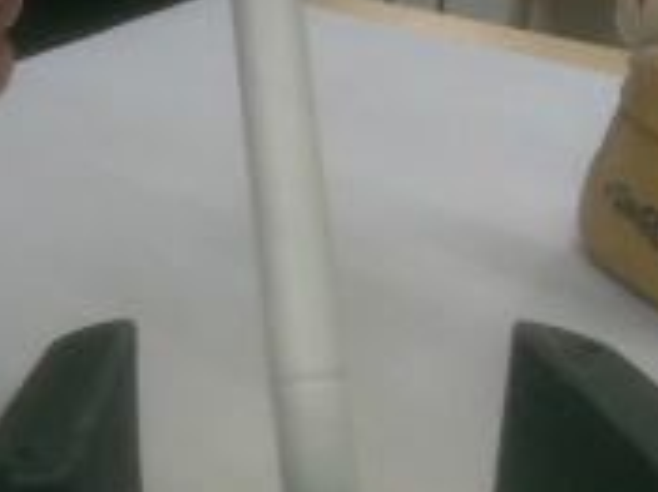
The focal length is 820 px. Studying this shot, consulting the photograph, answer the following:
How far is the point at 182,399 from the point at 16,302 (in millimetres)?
86

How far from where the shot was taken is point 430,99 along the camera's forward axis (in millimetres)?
450

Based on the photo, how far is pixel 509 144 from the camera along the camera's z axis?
40.3 centimetres

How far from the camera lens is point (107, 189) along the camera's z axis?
0.368 m

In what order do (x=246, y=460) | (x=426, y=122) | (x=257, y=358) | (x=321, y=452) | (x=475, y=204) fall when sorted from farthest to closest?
(x=426, y=122)
(x=475, y=204)
(x=257, y=358)
(x=246, y=460)
(x=321, y=452)

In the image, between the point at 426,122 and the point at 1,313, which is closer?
the point at 1,313

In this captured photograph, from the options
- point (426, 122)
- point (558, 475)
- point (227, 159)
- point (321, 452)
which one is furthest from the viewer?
point (426, 122)

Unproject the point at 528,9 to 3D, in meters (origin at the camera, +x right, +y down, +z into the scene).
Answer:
(0.407, -0.488, 1.809)

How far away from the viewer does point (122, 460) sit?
0.291 feet

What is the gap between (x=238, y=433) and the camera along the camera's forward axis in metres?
0.239

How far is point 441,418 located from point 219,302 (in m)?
0.094

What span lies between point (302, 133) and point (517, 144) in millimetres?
274

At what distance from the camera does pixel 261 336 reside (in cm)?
27.9

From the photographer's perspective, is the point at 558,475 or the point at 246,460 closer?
the point at 558,475

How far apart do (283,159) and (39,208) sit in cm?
24.0

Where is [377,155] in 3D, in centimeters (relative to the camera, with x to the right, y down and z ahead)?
(2.2, -4.1, 39.4)

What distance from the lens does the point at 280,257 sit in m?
0.138

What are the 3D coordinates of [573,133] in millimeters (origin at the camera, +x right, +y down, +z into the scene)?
(116, -53, 414)

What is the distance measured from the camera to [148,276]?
1.012ft

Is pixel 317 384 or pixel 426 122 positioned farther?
pixel 426 122

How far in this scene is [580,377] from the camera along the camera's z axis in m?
0.089

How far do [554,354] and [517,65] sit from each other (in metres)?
0.419

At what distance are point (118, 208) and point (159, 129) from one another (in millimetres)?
82
